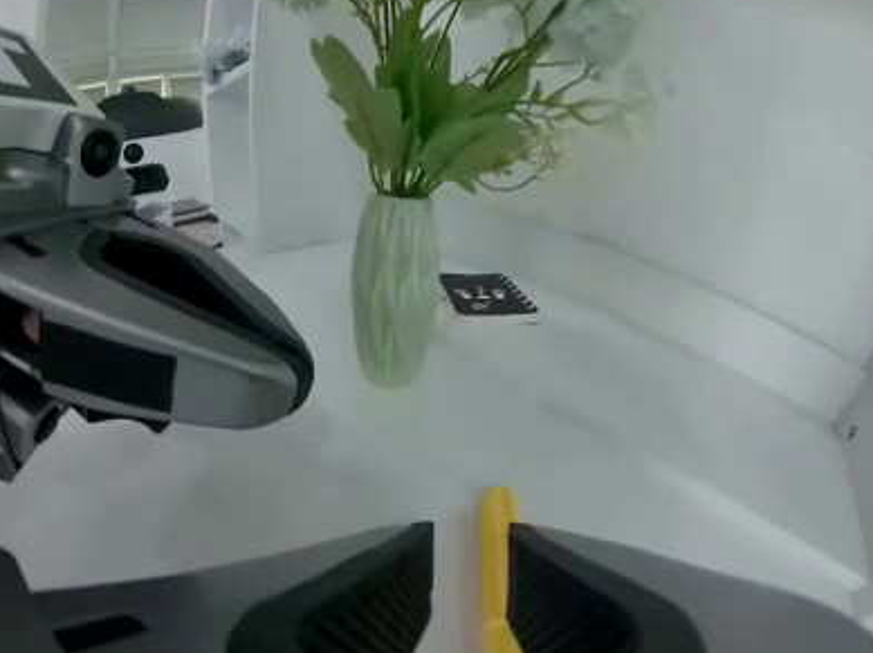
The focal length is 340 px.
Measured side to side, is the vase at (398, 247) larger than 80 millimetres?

no

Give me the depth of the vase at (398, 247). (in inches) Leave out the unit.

6.8

